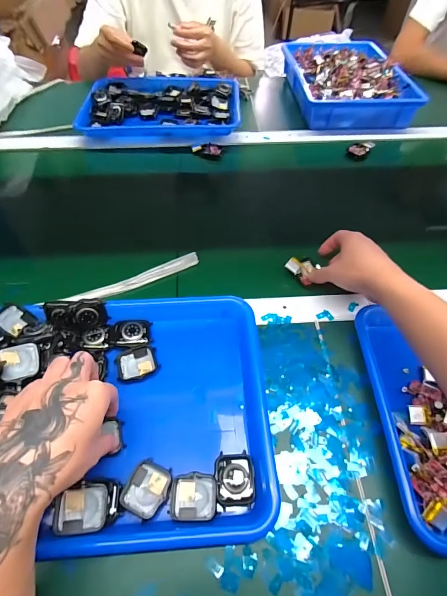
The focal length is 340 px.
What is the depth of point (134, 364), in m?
0.389
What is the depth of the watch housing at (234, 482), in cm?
31.9
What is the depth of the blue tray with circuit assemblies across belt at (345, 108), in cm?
79.8
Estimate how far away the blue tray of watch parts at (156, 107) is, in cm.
73.8
